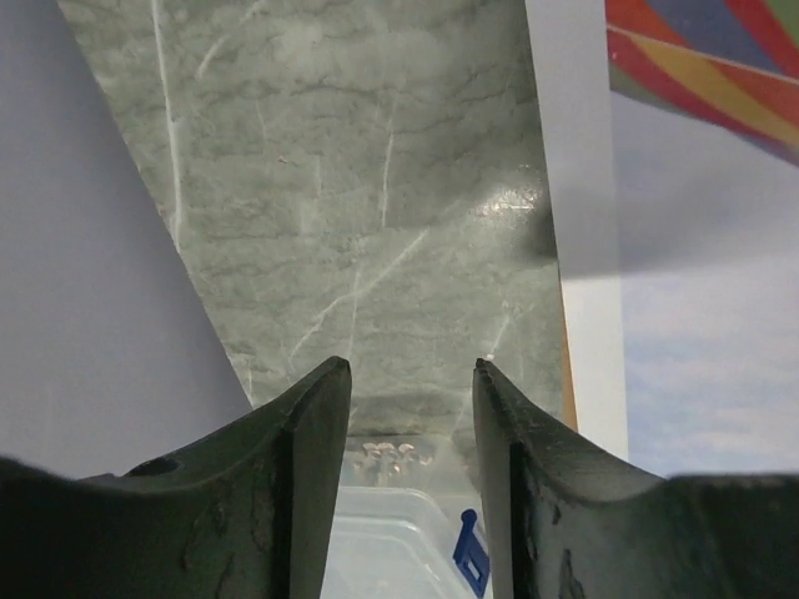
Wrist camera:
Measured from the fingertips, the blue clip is 4.2 in away.
